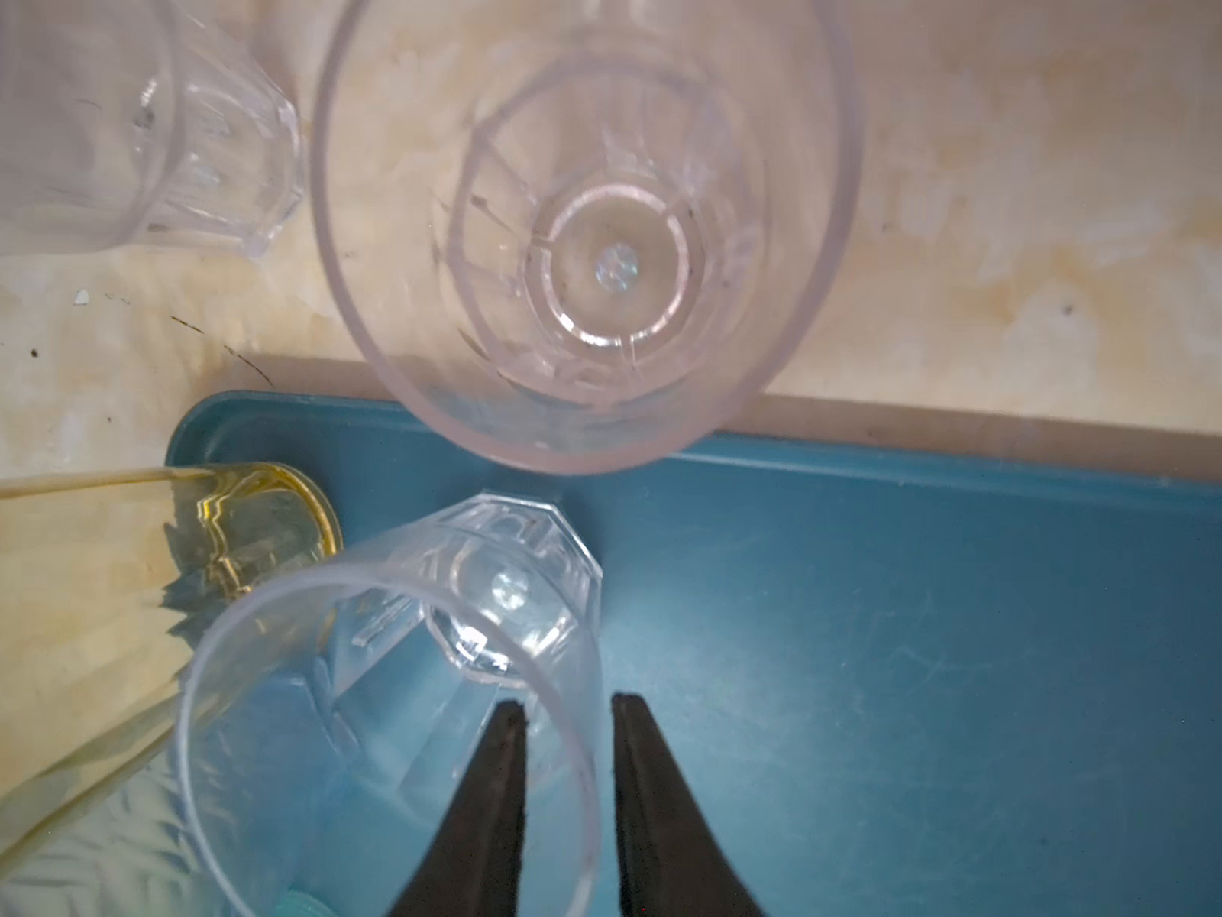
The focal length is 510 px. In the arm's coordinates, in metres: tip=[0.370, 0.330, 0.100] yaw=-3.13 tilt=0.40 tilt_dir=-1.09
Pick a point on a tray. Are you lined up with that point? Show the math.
Tray: at (959, 666)
Going straight down, the gripper lands at: (612, 582)
Offset right in the picture ≈ 0.108 m
Offset up in the picture ≈ -0.018 m
Picture right, in the arm's axes = (cos(yaw), sin(yaw)) = (cos(-3.13), sin(-3.13)) = (-1.000, -0.012)
Picture up, in the arm's axes = (-sin(yaw), cos(yaw)) = (0.012, -1.000)
Move = offset right × picture right + offset up × picture up = 0.108 × (-1.000, -0.012) + (-0.018) × (0.012, -1.000) = (-0.108, 0.017) m
New position = tip + move = (0.370, 0.330) + (-0.108, 0.017) = (0.262, 0.347) m
Length of the move = √((-0.108)² + 0.017²) = 0.109 m
Lined up (within 0.02 m)? 0.109 ≥ 0.02, so no
